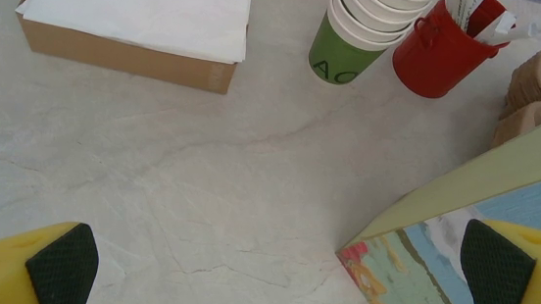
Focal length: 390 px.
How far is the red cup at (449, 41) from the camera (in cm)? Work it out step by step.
Actual span ~ 14.7 cm
Opposite edges: (401, 79), (499, 3)
Apparent span = sqrt((499 - 401)**2 + (79 - 3)**2) = 124 px
Distance from the camera = focal length * actual span / apparent span = 390 * 14.7 / 124 = 46.2 cm
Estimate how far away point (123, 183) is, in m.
0.352
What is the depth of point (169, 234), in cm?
34.1
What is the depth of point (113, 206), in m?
0.340
